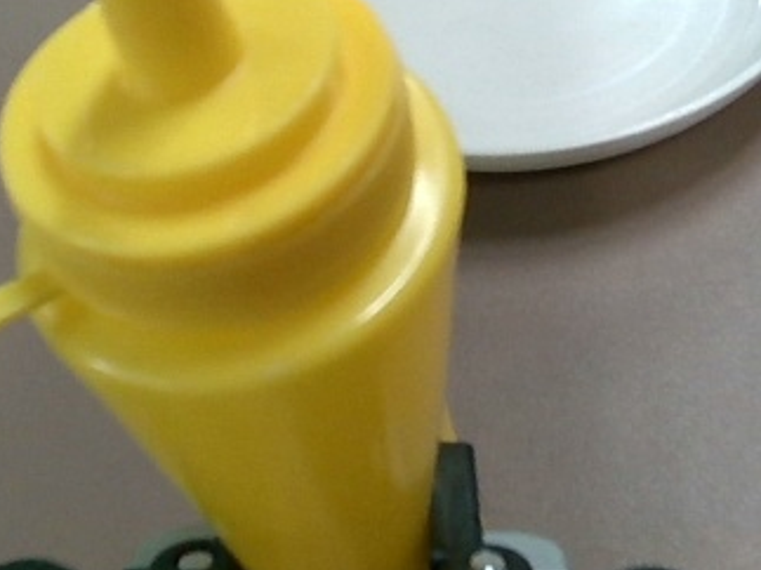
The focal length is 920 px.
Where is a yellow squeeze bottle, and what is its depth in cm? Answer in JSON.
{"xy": [232, 175], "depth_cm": 6.3}
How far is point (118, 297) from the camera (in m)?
0.067
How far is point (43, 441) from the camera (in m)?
0.228
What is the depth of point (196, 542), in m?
0.121
